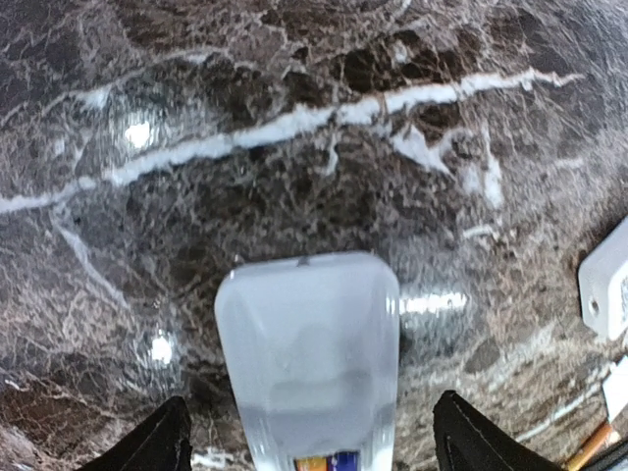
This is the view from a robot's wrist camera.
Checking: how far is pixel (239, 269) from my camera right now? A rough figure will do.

Estimated at 9 cm.

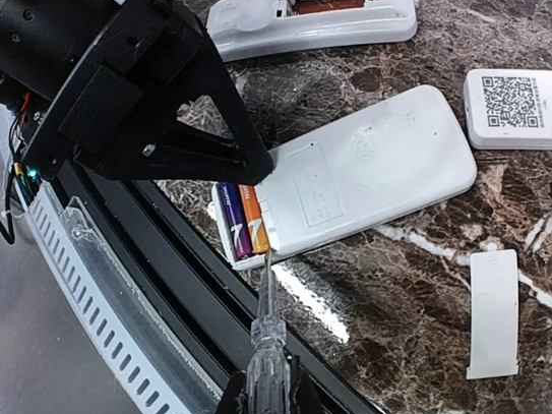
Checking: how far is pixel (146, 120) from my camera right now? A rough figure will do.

Estimated at 12 cm.

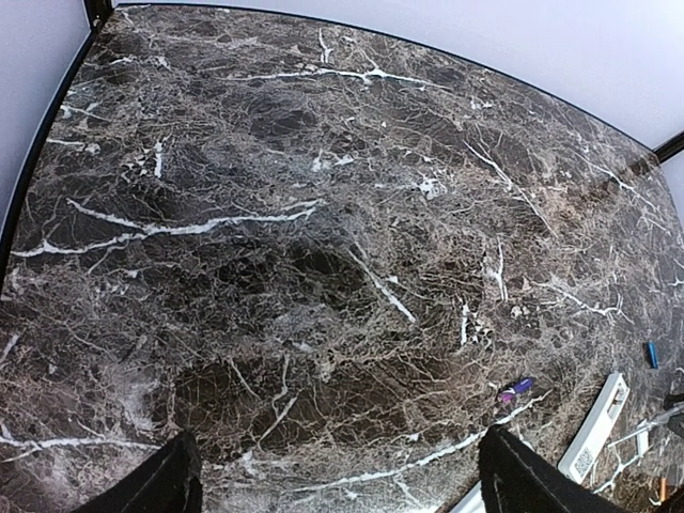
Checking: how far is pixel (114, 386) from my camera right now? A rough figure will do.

Estimated at 23 cm.

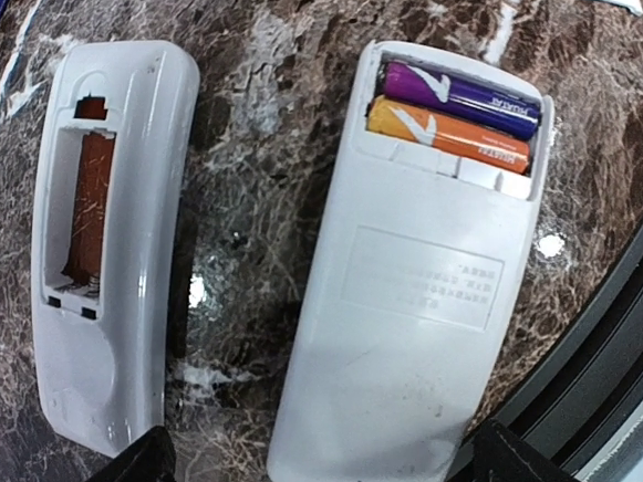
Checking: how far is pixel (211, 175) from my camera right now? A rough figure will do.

Estimated at 11 cm.

